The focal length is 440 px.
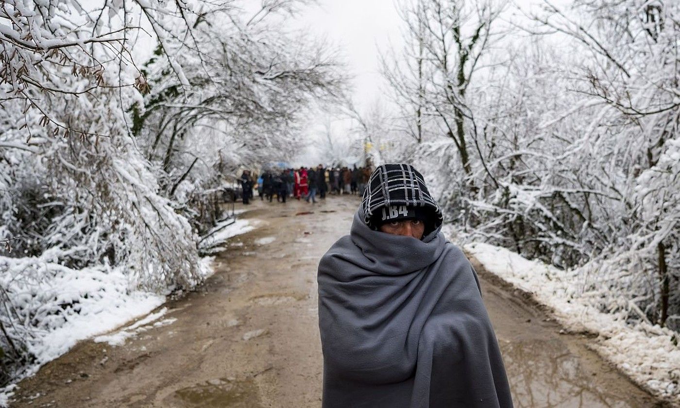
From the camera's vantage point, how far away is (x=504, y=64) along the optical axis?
1167 cm

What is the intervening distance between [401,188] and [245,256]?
28.7ft

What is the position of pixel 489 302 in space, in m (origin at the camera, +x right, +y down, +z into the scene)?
(2.13, 1.40, 6.21)

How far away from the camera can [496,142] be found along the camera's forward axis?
38.0 feet

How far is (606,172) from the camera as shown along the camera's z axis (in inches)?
289

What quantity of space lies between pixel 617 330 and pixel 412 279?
4054 millimetres

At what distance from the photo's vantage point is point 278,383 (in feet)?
13.7

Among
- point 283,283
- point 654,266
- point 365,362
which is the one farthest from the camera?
point 283,283

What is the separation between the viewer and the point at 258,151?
75.0 feet

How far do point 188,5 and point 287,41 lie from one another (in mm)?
8109

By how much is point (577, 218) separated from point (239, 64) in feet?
26.7

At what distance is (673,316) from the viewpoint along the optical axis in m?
4.85

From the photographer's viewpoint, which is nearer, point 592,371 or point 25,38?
point 25,38

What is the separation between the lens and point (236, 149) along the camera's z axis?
67.5 feet

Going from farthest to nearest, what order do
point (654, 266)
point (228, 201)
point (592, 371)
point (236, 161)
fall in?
point (228, 201), point (236, 161), point (654, 266), point (592, 371)

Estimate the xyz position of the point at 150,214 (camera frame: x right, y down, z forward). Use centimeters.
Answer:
(-258, 14, 595)

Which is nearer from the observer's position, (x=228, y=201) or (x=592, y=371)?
(x=592, y=371)

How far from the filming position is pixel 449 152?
13602mm

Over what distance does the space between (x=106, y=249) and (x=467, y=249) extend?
721 centimetres

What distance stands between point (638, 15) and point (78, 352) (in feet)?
27.2

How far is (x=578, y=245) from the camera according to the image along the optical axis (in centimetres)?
784

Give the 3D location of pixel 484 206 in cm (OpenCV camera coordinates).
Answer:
(298, 5, 900)

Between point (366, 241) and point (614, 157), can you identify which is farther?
point (614, 157)
